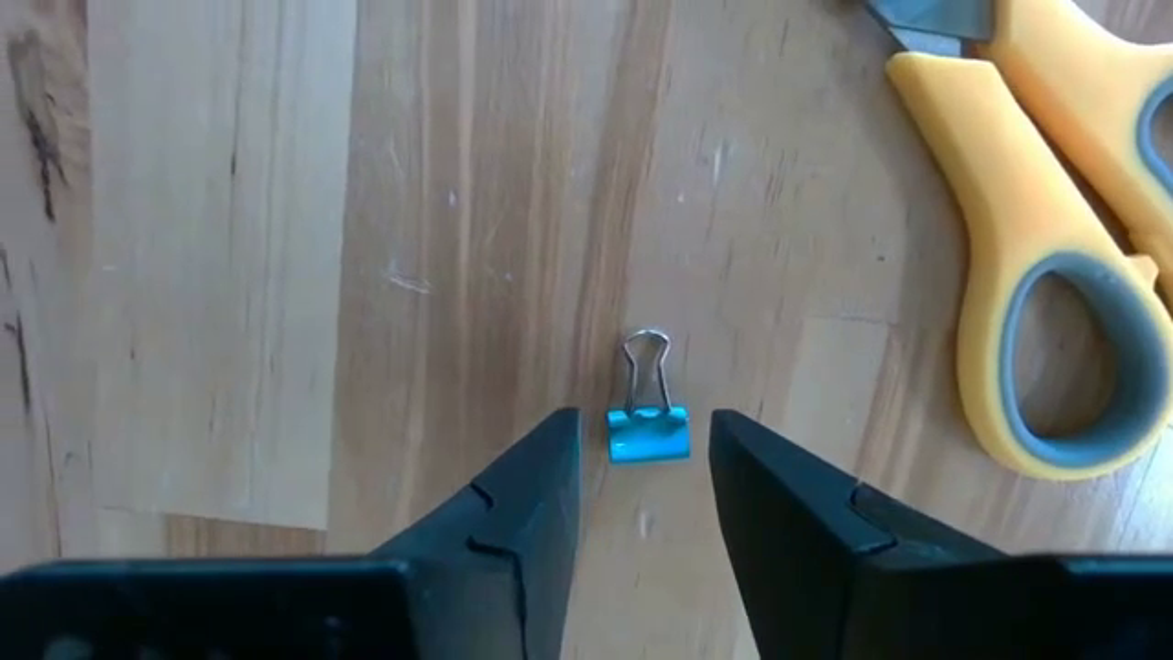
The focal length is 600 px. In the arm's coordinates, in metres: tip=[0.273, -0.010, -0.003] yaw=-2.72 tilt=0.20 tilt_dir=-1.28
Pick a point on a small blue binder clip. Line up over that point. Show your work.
Small blue binder clip: at (646, 426)
Where the gripper would land: (656, 431)
Gap right in the image: about -0.002 m
Gap up in the image: about 0.001 m
Image right, in the arm's axes = (cos(yaw), sin(yaw)) = (cos(-2.72), sin(-2.72)) = (-0.912, -0.409)
Image up, in the arm's axes = (-sin(yaw), cos(yaw)) = (0.409, -0.912)
Move = gap right * image right + gap up * image up = -0.002 * (-0.912, -0.409) + 0.001 * (0.409, -0.912) = (0.002, 0.000) m
New position = tip + move = (0.273, -0.010) + (0.002, 0.000) = (0.275, -0.010) m
Length of the move = sqrt(0.002^2 + 0.000^2) = 0.002 m
Lined up already (within 0.02 m)? 0.002 < 0.02, so yes
